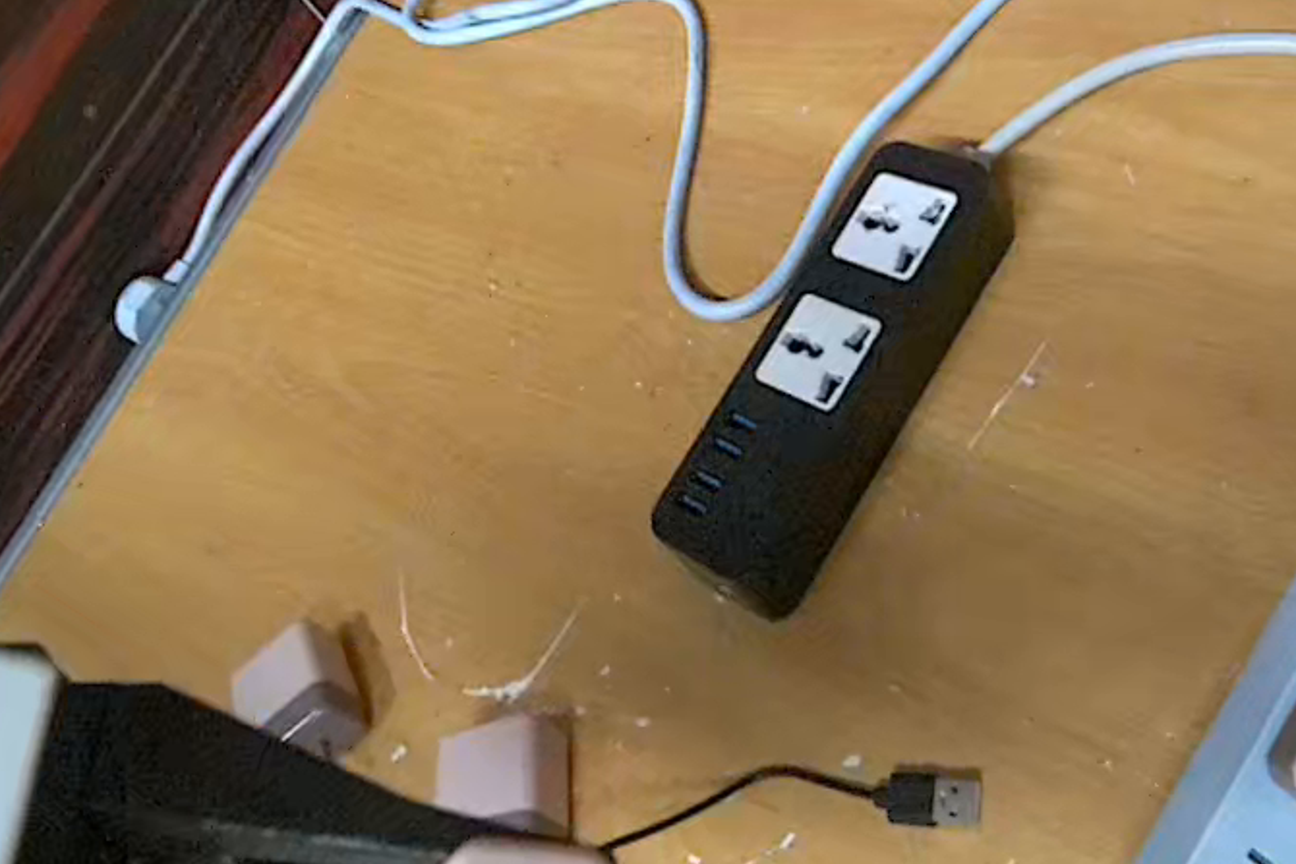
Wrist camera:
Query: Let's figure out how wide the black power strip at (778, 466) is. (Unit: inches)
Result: 2 in
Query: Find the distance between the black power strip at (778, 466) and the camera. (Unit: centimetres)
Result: 42 cm
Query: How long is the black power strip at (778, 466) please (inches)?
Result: 6 in
